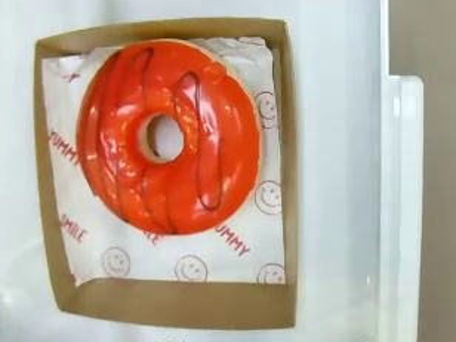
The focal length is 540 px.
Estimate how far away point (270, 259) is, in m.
0.276
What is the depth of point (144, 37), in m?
0.241
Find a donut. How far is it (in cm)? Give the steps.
Position in the image: (150, 82)
Edge pixels: (168, 40), (168, 233)
Span in pixels = 233 − 40 = 193 px
Real span ≈ 8.8 cm
Depth = focal length × real span / span in pixels = 540 × 8.8 / 193 = 24.6 cm
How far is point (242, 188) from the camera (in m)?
0.240
